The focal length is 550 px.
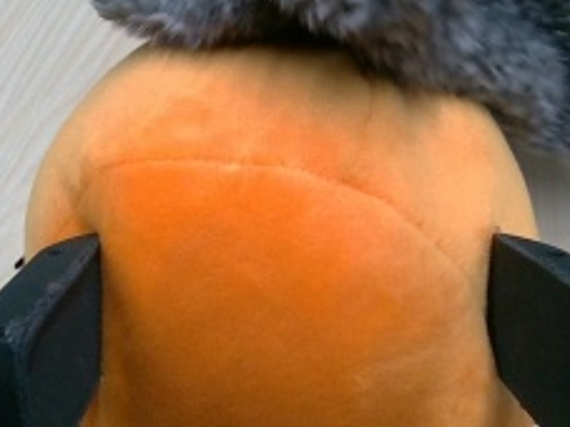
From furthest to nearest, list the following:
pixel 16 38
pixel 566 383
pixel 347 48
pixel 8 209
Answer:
pixel 16 38
pixel 8 209
pixel 347 48
pixel 566 383

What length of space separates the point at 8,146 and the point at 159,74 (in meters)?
0.19

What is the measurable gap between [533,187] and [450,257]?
14.3 centimetres

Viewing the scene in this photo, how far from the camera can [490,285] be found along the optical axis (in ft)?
0.31

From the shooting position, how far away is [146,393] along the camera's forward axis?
0.285ft

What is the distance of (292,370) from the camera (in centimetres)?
8.1

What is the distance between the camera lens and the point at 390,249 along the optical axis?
0.08m

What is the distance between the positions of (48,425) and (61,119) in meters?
0.22

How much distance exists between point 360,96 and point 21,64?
25.1cm

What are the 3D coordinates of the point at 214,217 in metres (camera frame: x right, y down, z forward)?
(-0.011, 0.001, 0.081)

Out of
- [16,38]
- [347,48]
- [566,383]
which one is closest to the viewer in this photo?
[566,383]

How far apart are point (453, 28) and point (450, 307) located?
0.180ft

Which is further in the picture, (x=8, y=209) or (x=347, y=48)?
(x=8, y=209)

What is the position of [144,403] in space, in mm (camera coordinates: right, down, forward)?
(-23, 31, 87)

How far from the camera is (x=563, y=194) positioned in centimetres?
20.8

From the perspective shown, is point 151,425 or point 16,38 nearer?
point 151,425

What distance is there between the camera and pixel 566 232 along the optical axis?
0.651 ft

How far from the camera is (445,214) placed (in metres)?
0.09

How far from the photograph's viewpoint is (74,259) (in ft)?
0.26

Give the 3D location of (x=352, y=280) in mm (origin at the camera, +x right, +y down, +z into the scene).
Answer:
(10, 10, 80)

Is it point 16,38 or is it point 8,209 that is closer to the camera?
point 8,209

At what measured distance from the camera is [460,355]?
0.09m
